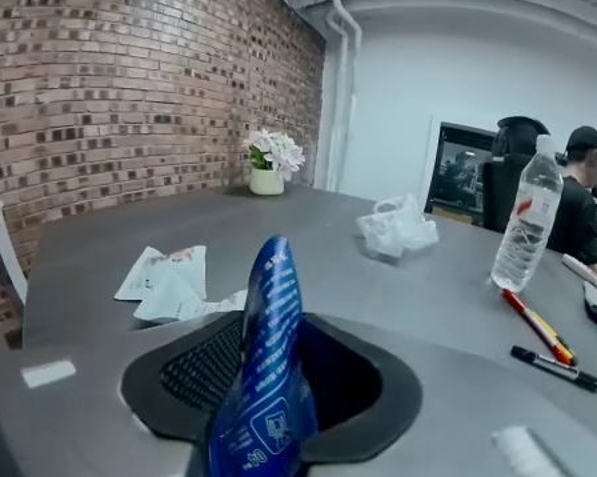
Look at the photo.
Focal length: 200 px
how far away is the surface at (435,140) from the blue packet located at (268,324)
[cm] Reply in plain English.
Looks like 238.0cm.
